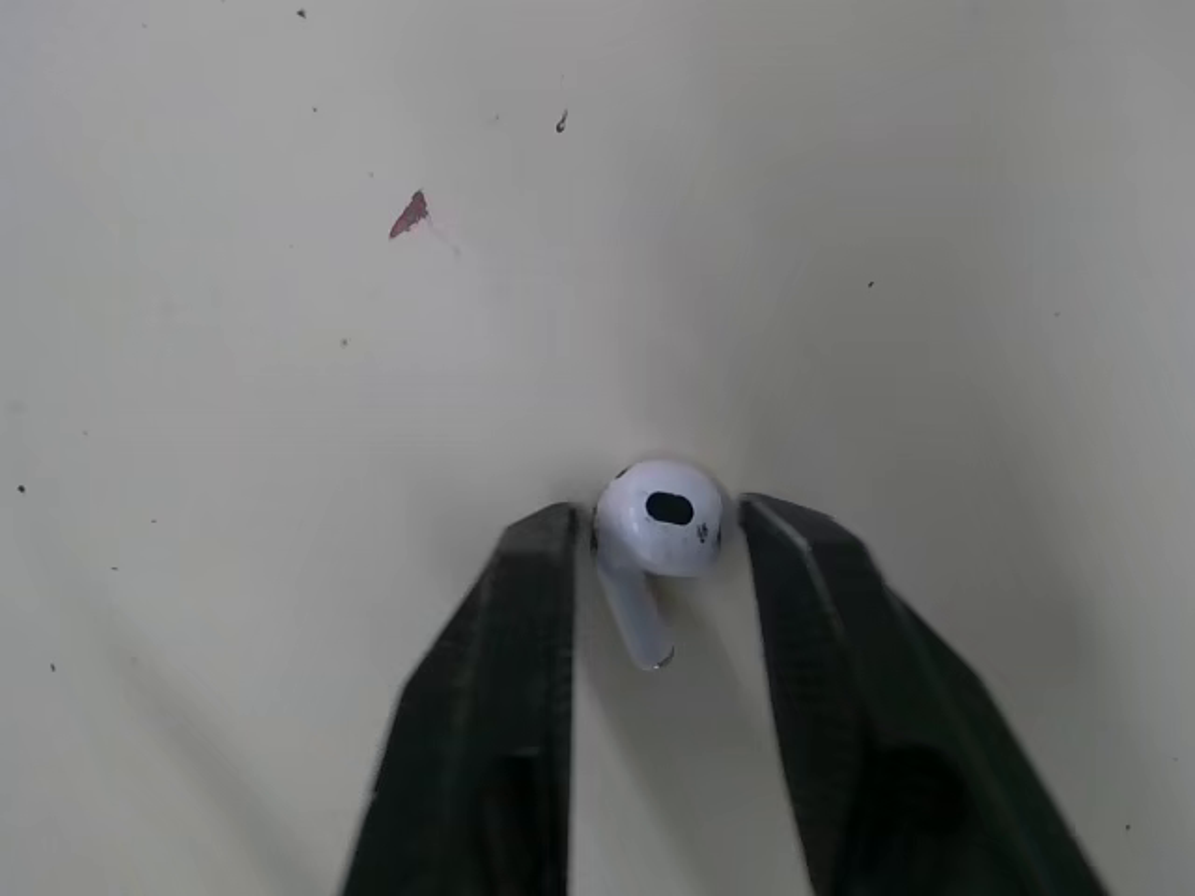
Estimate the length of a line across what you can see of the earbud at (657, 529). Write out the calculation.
Real size ≈ 2.3 cm
Endpoints: (616, 621), (686, 466)
Size in pixels = √((686 - 616)² + (621 - 466)²) = 170 px
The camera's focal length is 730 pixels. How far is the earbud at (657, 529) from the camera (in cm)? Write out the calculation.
Depth = focal length · real size / size in pixels = 730 · 2.3 / 170 = 9.9 cm
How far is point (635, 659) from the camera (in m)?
0.102
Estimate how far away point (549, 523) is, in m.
0.084
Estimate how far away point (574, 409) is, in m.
0.100
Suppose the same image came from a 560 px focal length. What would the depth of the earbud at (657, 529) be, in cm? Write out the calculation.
Depth = focal length · real size / size in pixels = 560 · 2.3 / 170 = 7.6 cm
